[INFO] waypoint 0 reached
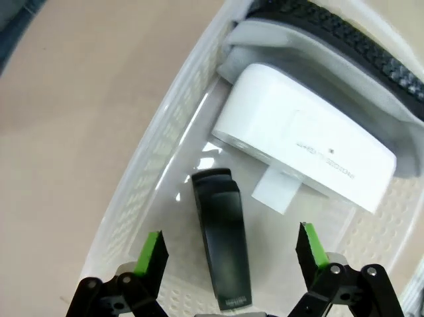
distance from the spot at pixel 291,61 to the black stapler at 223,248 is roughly 134 millimetres
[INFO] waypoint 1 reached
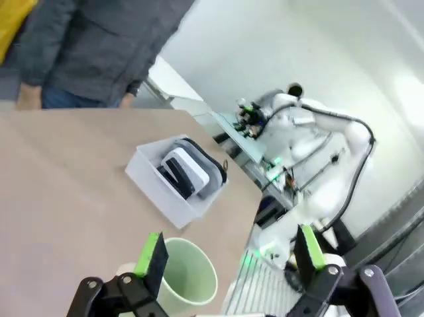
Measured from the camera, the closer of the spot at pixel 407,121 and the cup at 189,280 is the cup at 189,280.
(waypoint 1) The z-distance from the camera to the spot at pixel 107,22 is 509 millimetres.
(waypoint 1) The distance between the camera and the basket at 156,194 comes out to 533 millimetres.
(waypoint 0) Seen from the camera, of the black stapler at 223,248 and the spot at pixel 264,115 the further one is the black stapler at 223,248.
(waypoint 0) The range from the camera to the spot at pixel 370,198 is 140 millimetres.
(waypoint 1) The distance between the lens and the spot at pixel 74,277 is 285 millimetres.
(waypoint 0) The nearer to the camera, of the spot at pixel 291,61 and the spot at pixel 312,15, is the spot at pixel 312,15.
